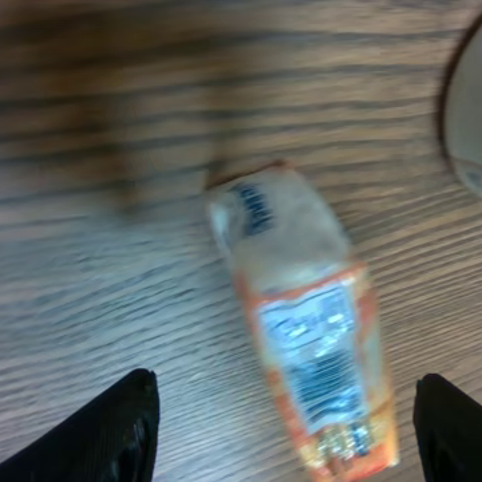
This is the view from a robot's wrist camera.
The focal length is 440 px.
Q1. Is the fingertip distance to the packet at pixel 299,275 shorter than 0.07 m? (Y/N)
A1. Y

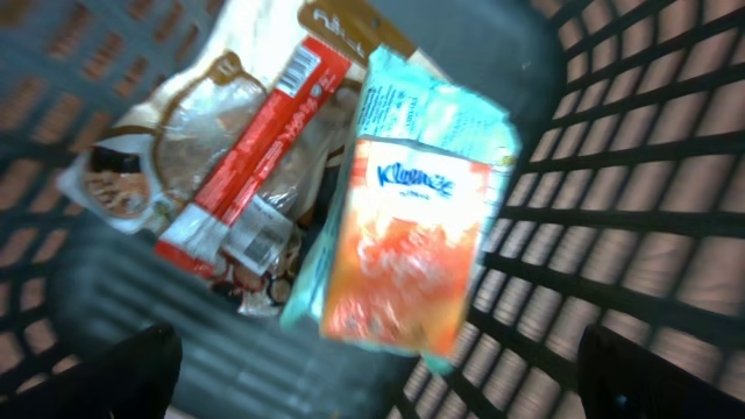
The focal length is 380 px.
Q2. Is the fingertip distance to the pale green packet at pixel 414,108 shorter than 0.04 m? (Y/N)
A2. N

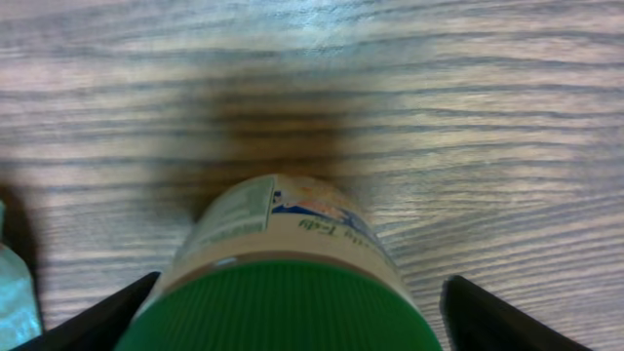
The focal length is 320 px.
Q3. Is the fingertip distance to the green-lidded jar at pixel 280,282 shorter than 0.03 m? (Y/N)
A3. N

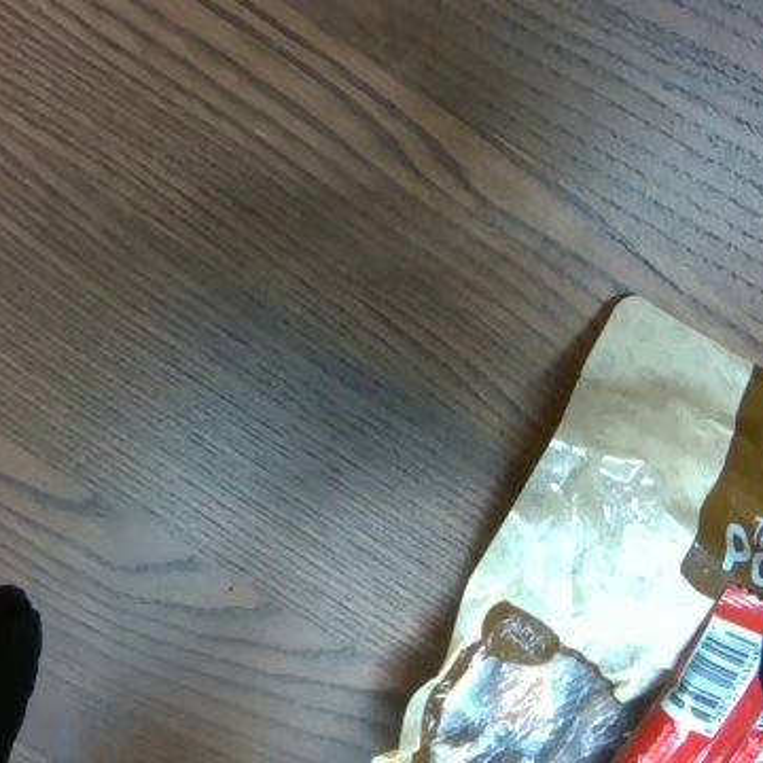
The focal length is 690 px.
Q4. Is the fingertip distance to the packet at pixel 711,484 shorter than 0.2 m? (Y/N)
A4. Y

